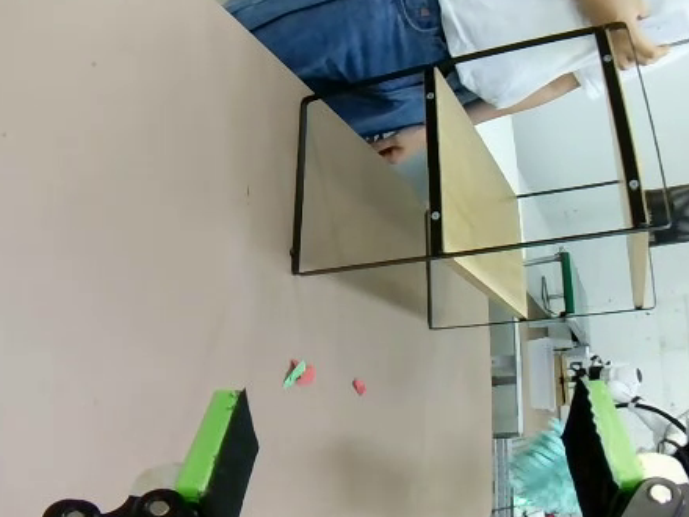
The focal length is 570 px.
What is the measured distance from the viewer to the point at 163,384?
39.6cm

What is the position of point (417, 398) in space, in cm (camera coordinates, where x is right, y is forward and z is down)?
(10.9, 82.8, 21.1)

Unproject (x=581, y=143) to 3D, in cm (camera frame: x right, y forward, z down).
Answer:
(130.2, 288.1, -62.5)

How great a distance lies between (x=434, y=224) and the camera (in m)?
0.50

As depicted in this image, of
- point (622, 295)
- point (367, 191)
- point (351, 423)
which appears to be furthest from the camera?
point (622, 295)

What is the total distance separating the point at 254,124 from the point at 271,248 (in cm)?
12.2

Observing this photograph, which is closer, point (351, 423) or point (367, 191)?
point (351, 423)

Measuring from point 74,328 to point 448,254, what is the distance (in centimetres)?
31.4

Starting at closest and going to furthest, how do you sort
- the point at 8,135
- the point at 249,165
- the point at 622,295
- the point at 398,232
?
the point at 8,135 < the point at 249,165 < the point at 398,232 < the point at 622,295

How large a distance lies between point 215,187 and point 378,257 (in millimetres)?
330

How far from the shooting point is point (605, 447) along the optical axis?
104mm

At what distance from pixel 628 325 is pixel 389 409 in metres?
3.30

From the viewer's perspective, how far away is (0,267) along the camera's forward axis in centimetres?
29.0

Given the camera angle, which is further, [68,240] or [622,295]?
[622,295]

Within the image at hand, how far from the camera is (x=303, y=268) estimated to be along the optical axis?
58.6cm

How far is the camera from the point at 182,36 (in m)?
0.45

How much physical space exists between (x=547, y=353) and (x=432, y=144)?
6.520ft

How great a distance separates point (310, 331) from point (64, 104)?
0.34m

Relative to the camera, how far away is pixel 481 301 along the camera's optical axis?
1222 mm

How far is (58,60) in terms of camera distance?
33.5 cm

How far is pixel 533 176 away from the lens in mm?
3275

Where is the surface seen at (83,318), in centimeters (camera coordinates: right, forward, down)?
(-16.9, 34.0, 4.0)

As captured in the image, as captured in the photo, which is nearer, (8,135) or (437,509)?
(8,135)
